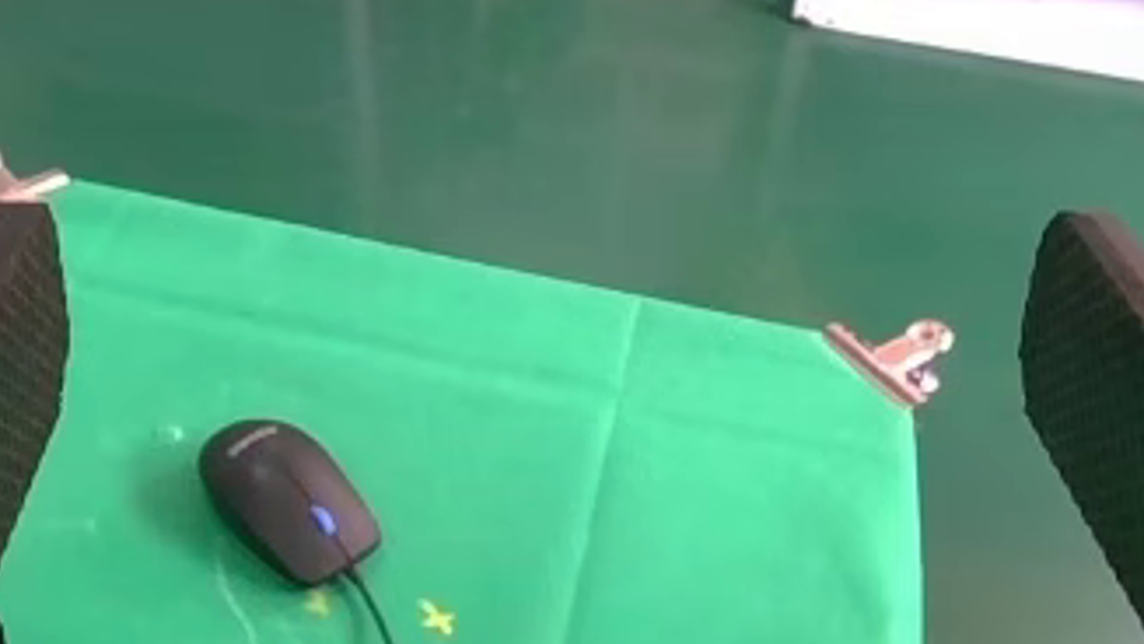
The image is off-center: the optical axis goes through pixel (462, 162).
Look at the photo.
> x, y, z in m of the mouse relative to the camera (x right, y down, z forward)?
(-0.082, 0.160, 0.718)
